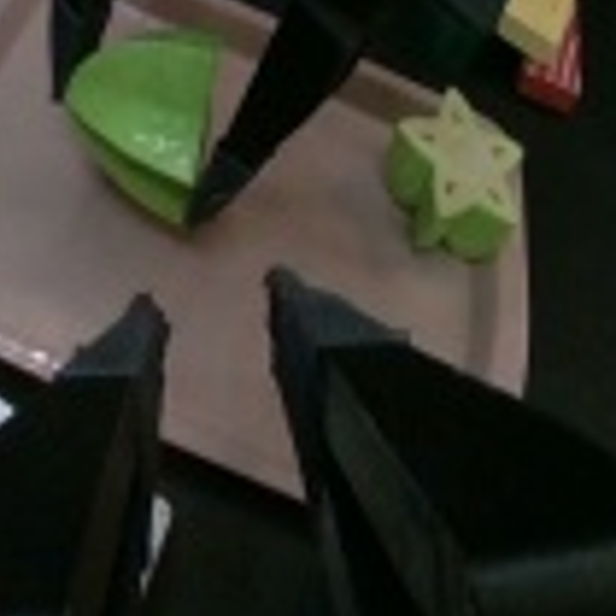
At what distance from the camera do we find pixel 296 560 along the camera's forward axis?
32.2 centimetres

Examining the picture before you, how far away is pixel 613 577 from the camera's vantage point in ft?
0.209

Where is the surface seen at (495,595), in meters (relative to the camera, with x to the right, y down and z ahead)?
(0.012, 0.014, 0.063)

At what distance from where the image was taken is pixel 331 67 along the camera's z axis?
263 millimetres

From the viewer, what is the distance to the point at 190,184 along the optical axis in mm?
327

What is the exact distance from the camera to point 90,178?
0.360 m

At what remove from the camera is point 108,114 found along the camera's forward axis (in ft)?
1.064

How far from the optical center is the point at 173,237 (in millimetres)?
359

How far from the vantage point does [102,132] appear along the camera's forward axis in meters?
0.324

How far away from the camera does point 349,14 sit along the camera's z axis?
0.823 feet
